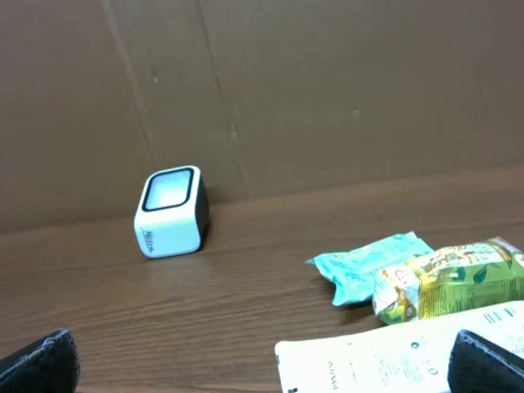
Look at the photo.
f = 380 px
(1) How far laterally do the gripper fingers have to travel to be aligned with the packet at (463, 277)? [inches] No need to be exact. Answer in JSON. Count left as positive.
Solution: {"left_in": -6}
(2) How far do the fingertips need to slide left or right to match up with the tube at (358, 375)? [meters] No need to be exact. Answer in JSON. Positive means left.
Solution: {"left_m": -0.07}
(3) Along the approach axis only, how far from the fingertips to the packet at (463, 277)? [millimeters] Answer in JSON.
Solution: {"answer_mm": 182}
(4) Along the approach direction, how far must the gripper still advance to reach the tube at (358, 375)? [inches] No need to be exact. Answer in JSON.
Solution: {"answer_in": 5}
